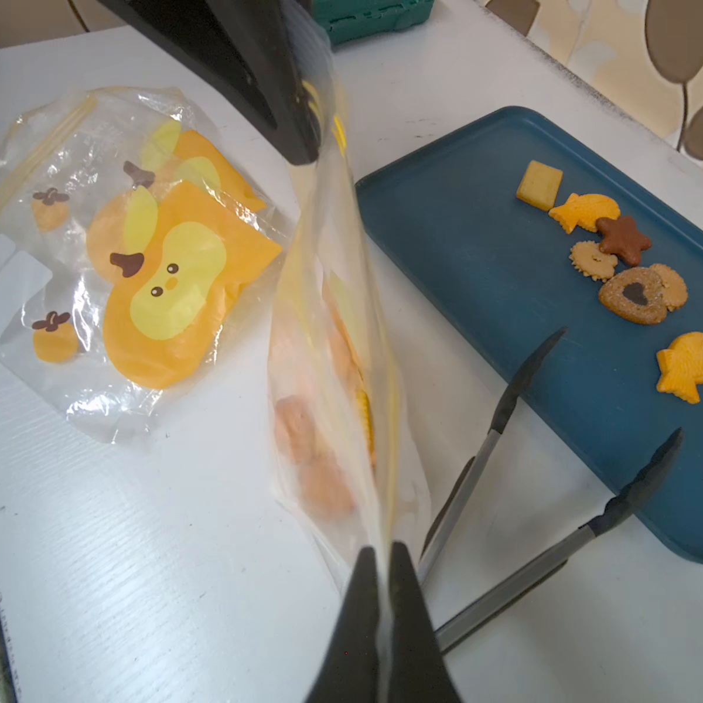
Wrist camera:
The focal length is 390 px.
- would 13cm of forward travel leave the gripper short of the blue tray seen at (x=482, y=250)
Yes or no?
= yes
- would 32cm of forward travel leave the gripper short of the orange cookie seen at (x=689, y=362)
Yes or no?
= no
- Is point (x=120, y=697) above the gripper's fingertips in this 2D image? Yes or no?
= no
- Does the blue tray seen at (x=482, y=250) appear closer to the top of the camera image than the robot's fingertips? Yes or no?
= yes
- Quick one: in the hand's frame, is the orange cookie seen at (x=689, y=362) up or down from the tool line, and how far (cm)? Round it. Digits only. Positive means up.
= -6
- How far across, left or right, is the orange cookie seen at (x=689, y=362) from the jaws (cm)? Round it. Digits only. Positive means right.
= 24
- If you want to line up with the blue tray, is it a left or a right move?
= right
